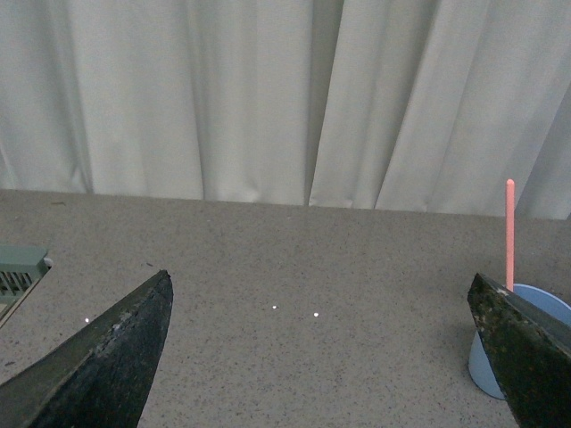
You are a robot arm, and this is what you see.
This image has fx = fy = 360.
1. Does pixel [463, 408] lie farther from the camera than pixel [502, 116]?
No
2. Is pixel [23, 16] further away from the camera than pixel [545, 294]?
Yes
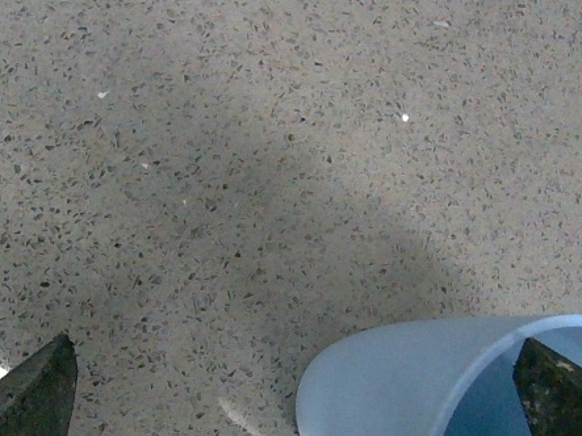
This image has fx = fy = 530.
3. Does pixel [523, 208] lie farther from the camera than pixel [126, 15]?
Yes
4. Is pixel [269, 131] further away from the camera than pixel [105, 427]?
Yes
